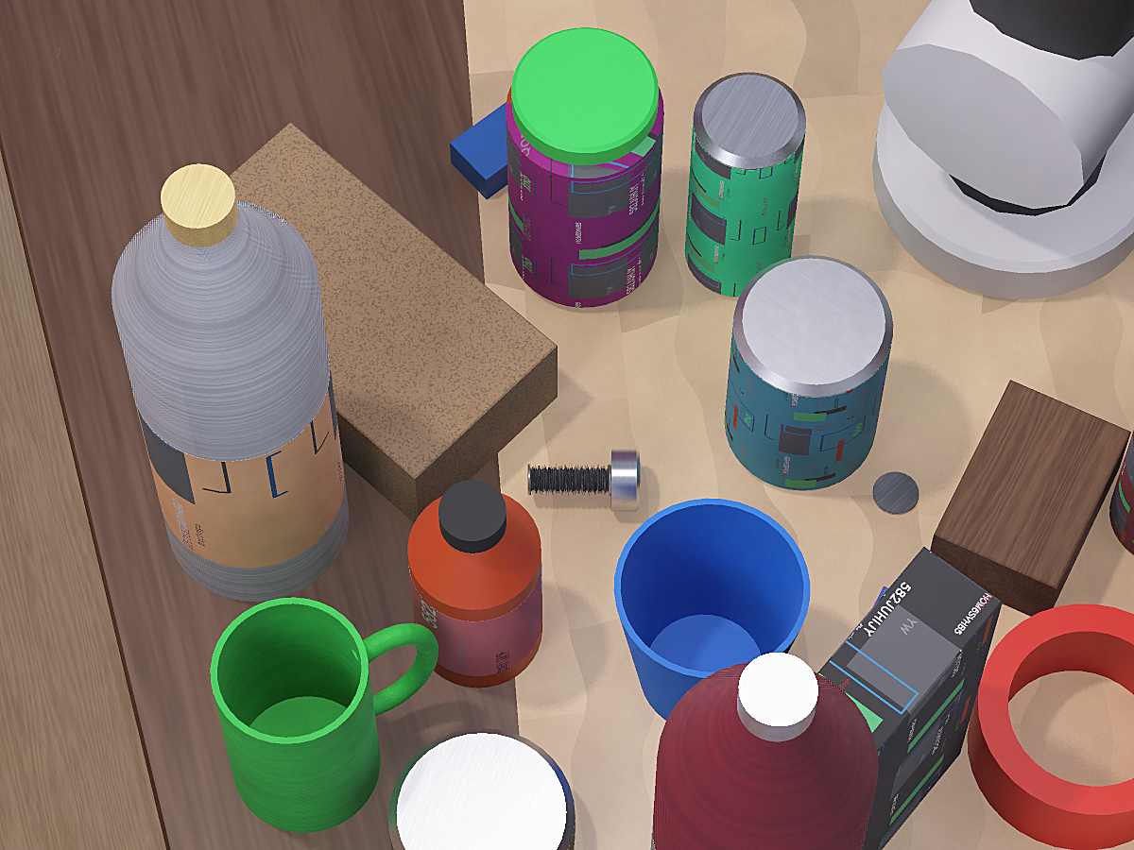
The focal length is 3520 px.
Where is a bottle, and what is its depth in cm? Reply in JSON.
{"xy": [233, 389], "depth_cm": 148.3}
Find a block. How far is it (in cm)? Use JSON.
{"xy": [1029, 498], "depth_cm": 166.0}
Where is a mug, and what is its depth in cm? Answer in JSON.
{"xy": [301, 693], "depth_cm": 165.3}
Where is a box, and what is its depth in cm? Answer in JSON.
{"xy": [403, 331], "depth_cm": 168.4}
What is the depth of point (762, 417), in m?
1.649
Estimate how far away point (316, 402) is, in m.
1.546
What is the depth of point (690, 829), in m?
1.384
